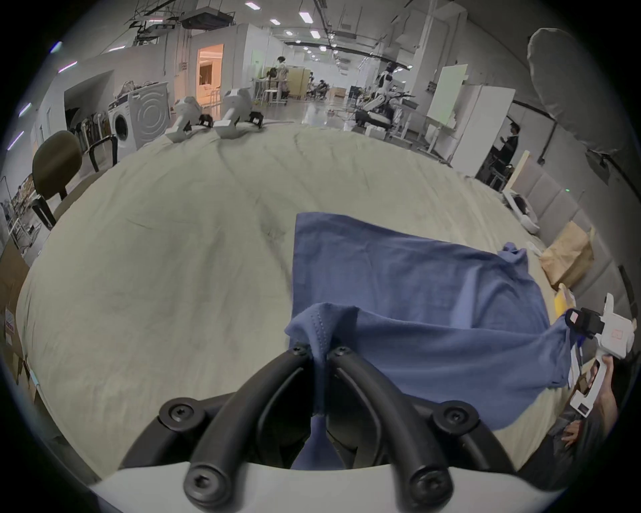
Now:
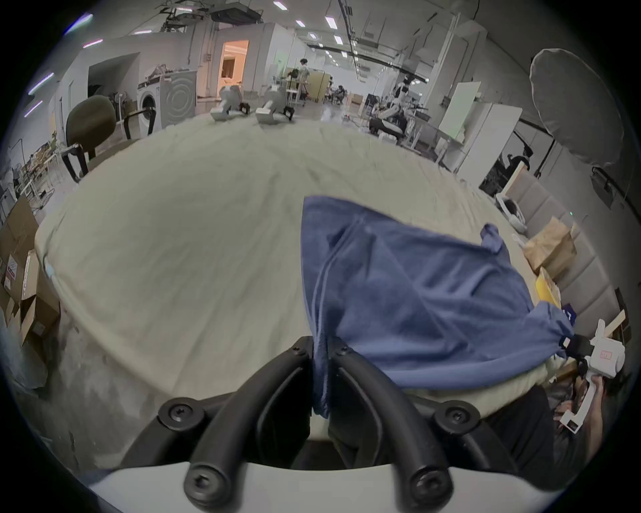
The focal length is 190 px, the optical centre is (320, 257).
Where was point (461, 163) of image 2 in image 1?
[455, 150]
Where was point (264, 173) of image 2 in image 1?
[198, 242]
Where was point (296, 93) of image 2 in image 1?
[277, 92]
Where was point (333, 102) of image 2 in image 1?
[316, 98]
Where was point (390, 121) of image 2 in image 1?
[376, 112]
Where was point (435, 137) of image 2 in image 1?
[424, 124]
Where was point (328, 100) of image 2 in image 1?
[310, 96]
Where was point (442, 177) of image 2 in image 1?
[446, 179]
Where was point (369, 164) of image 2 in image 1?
[359, 183]
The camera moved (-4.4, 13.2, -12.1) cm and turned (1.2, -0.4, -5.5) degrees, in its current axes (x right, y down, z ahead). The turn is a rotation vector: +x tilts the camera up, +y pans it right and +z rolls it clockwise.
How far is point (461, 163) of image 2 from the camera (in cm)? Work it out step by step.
Same point in image 1: (455, 150)
Lens distortion: too large to triangulate
Estimated depth ≈ 261.5 cm
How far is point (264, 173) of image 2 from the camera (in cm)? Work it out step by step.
Same point in image 1: (198, 242)
Lens distortion: too large to triangulate
Estimated depth ≈ 33.3 cm
